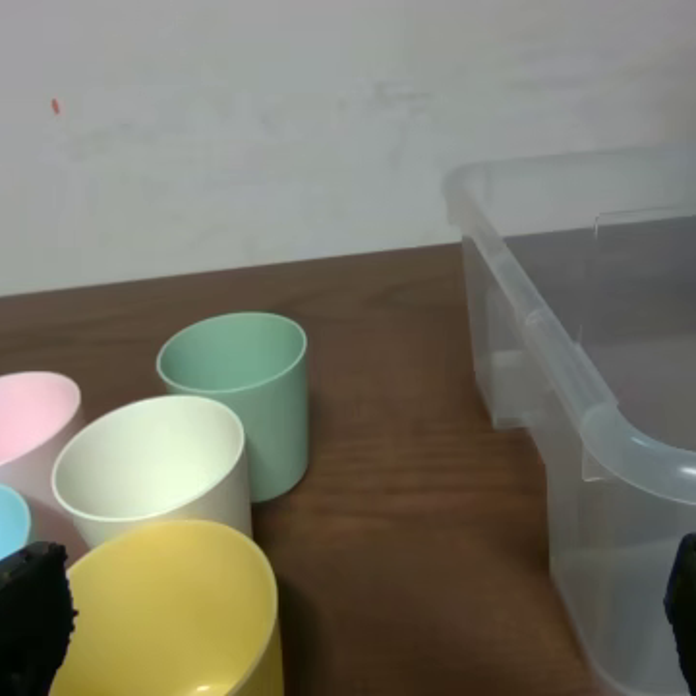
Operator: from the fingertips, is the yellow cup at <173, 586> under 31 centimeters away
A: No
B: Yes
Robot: B: Yes
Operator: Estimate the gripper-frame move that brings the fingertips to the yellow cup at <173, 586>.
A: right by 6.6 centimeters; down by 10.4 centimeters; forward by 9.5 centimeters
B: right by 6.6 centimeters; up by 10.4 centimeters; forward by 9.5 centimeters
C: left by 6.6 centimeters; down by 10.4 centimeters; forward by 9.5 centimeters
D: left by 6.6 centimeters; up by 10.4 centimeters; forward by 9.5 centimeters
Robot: C: left by 6.6 centimeters; down by 10.4 centimeters; forward by 9.5 centimeters
